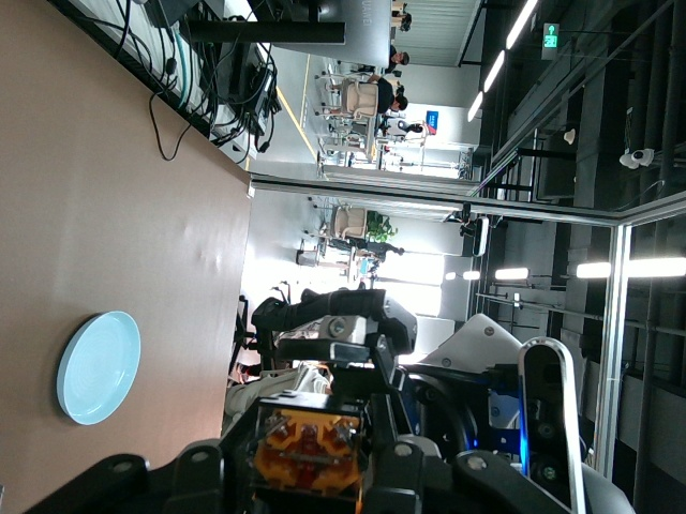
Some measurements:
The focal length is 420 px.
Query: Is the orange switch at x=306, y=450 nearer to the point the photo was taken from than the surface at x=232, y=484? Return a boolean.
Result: False
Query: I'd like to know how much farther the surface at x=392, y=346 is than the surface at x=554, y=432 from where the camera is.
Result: 38mm
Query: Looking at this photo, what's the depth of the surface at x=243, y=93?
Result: 1060mm
